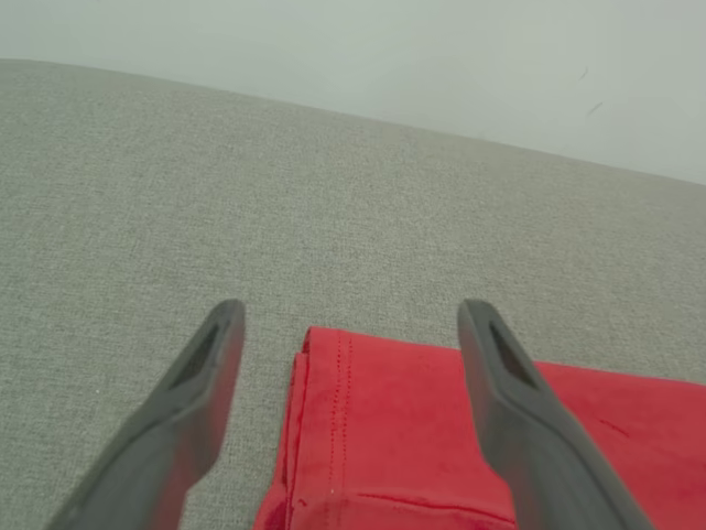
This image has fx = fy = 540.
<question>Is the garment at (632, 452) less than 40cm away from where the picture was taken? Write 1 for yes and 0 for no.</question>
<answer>1</answer>
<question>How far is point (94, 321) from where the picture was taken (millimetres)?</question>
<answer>227mm or so.</answer>
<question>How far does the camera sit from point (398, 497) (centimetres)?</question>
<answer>Close to 18.8cm.</answer>
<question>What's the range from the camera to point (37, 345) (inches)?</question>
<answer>It's roughly 8.4in from the lens.</answer>
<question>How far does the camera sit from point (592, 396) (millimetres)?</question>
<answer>Maybe 245mm.</answer>
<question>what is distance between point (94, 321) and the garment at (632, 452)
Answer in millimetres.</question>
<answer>Straight line: 237mm.</answer>
